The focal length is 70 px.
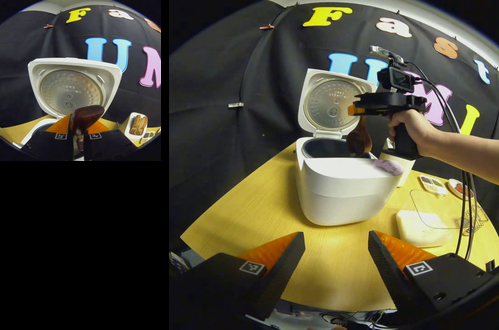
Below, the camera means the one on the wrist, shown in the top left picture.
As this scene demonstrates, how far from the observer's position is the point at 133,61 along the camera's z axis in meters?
0.362

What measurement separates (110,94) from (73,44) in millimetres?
472

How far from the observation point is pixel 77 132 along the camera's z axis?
2.77 inches

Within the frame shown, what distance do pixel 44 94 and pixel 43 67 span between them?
104 millimetres

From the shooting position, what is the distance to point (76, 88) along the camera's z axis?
0.598 feet

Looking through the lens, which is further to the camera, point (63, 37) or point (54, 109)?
point (63, 37)

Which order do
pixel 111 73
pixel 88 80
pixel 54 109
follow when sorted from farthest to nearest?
1. pixel 54 109
2. pixel 88 80
3. pixel 111 73

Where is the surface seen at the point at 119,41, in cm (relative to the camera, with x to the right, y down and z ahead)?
(27.5, -30.4, 36.9)

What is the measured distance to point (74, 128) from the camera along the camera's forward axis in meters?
0.071

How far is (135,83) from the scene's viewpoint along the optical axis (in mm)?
378

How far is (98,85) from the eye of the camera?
0.163 meters

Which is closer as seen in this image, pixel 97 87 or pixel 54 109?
pixel 97 87

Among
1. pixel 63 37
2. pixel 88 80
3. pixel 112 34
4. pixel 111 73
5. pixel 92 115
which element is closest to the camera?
pixel 92 115

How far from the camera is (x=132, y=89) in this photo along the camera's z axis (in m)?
0.393

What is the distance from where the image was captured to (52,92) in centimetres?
20.1

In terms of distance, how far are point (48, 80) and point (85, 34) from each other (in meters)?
0.468

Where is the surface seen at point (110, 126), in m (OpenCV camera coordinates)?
(0.202, 0.337, 0.342)

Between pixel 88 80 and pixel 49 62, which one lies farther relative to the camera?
pixel 88 80

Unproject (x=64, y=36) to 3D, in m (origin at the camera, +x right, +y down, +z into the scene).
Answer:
(-0.118, -0.397, 0.459)

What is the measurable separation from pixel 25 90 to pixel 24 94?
1.85 inches

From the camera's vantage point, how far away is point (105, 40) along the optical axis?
1.320ft

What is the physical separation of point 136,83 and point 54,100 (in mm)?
492

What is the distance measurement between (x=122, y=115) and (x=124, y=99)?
16.7 centimetres
